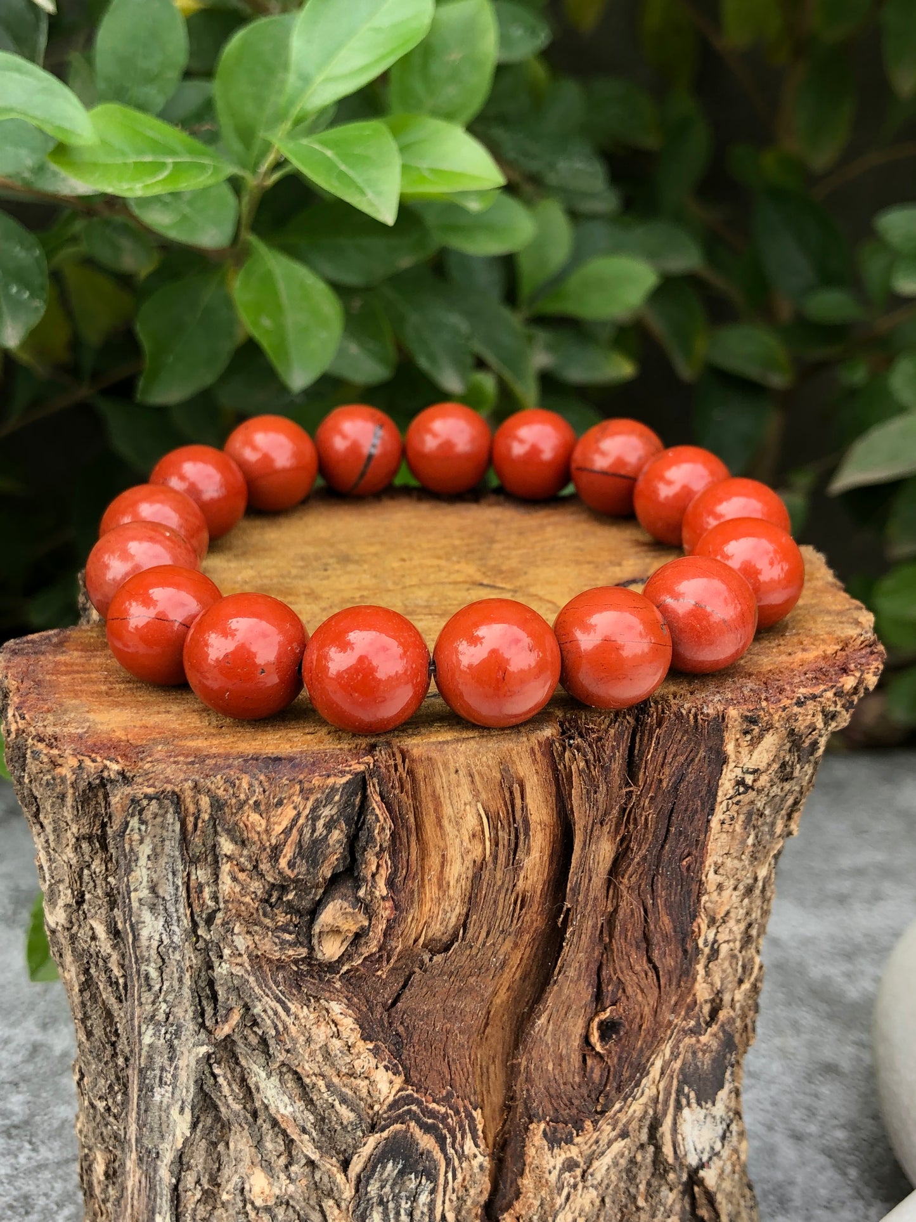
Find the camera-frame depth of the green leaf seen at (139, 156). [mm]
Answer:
218 mm
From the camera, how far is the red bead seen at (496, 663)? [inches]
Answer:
7.2 in
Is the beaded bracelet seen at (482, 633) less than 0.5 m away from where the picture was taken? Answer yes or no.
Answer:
Yes
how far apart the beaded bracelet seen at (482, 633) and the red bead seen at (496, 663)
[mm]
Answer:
5 mm
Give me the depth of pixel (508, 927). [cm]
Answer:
19.7 cm
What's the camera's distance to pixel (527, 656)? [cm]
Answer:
18.5 cm
